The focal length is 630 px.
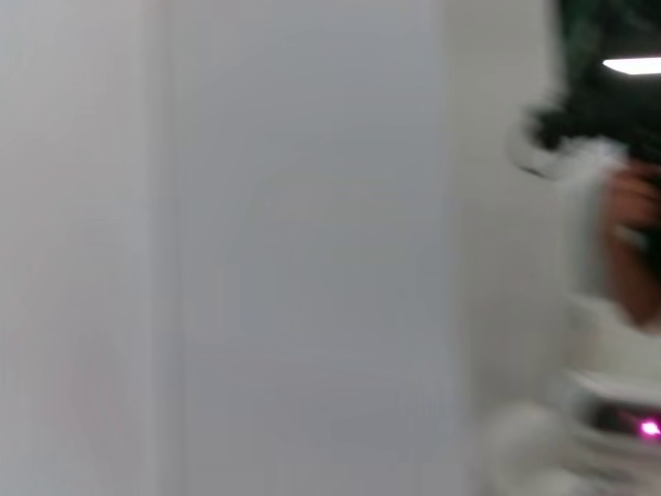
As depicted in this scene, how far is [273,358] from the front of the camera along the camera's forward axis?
0.798 metres

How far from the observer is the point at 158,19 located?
79.8cm

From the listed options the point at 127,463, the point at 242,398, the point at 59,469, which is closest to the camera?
the point at 59,469

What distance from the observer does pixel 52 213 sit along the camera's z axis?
22.41 inches

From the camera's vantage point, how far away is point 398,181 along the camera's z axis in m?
0.812

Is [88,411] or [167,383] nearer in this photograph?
[88,411]

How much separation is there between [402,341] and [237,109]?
374mm

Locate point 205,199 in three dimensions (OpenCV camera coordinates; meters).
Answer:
(-0.156, -0.067, 0.830)

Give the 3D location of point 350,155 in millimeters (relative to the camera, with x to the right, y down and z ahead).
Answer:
(35, -124, 821)

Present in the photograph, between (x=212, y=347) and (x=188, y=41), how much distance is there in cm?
40.8

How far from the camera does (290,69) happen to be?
32.87 inches

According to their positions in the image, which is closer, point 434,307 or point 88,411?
point 88,411

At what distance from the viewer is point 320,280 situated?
0.804m

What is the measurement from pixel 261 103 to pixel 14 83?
1.167 ft

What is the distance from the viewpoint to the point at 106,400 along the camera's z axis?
0.635 meters

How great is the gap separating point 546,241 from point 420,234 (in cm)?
81.9

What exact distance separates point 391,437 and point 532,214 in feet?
3.022

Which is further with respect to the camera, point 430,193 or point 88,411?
point 430,193

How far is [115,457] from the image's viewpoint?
643 mm

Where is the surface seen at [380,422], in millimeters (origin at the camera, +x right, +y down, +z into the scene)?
(70, 210, 773)

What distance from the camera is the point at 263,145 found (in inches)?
32.75

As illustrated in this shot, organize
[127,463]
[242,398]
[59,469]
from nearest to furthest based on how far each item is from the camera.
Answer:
[59,469] → [127,463] → [242,398]

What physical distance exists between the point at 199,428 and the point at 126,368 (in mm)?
166
